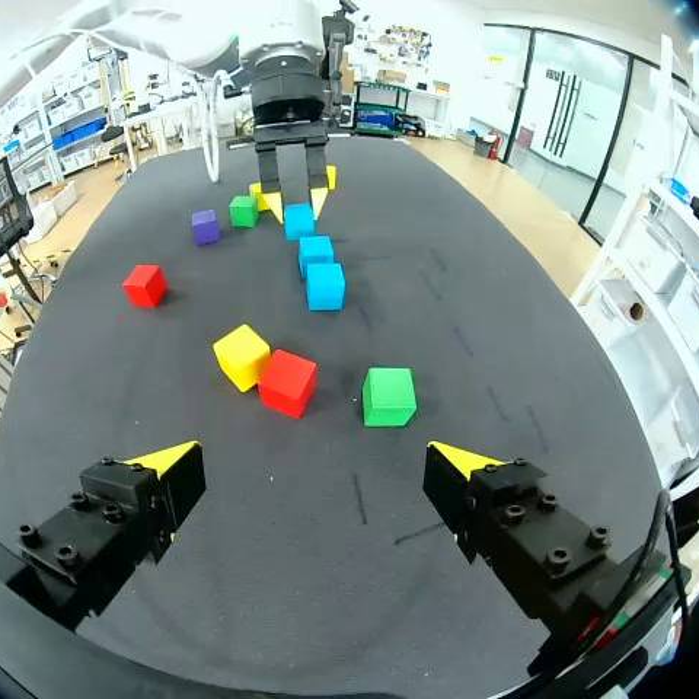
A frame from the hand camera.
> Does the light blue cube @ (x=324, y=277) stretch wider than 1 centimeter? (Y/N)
Y
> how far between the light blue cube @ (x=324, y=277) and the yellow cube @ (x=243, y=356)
10.0 centimeters
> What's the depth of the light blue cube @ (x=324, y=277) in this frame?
25.8 centimeters
